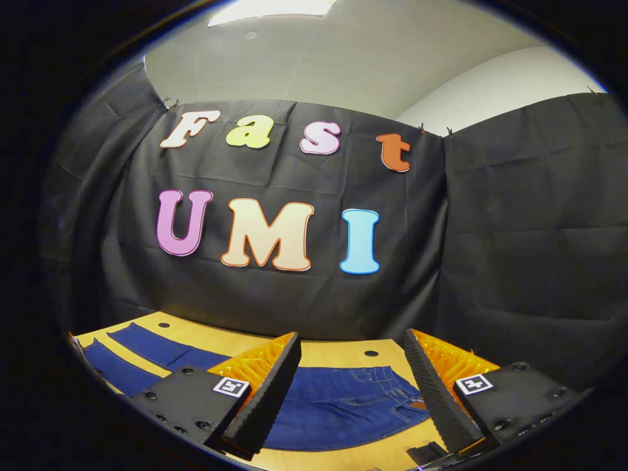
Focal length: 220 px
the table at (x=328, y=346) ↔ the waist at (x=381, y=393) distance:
37.1 cm
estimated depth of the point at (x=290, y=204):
82.4 cm
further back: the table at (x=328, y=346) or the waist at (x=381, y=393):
the table
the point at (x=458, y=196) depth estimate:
86.4 cm
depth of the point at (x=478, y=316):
66.2 cm
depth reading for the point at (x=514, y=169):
54.8 cm
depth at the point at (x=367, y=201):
86.8 cm
